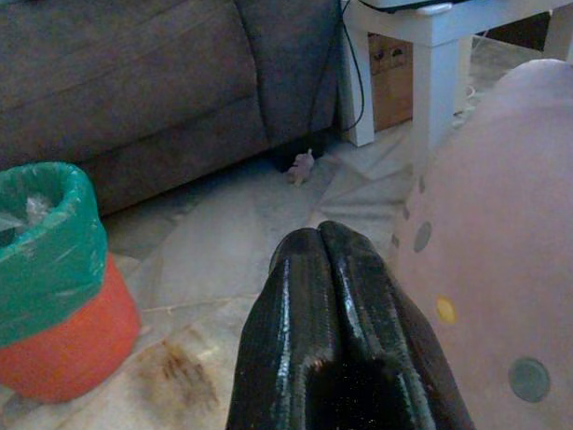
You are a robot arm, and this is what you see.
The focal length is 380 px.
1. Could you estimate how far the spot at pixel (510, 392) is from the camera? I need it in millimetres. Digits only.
350
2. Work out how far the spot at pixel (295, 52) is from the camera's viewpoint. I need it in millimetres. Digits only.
801
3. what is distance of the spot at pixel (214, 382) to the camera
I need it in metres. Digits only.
0.572
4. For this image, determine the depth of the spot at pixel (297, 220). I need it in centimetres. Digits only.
81.9
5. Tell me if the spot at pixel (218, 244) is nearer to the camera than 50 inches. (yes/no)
yes
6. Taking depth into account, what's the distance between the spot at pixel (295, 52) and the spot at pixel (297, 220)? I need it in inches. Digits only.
14.0
